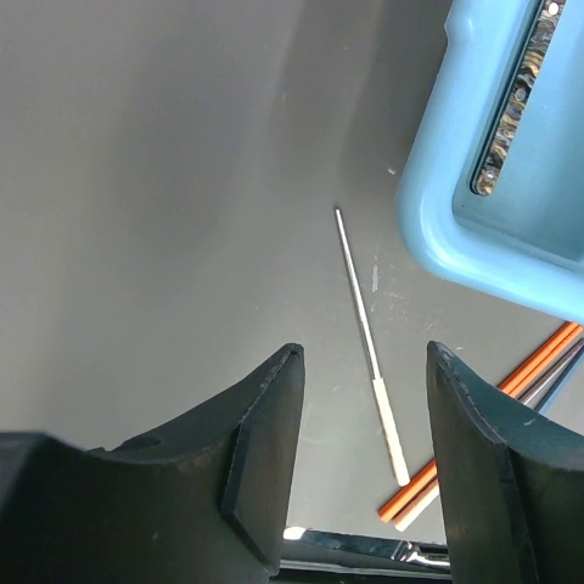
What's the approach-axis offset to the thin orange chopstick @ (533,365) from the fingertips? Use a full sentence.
In the gripper's forward direction, the gap from the tips to the thin orange chopstick @ (533,365) measures 89 mm.

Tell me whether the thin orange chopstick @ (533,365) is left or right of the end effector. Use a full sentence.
From the hand's current position, the thin orange chopstick @ (533,365) is to the right.

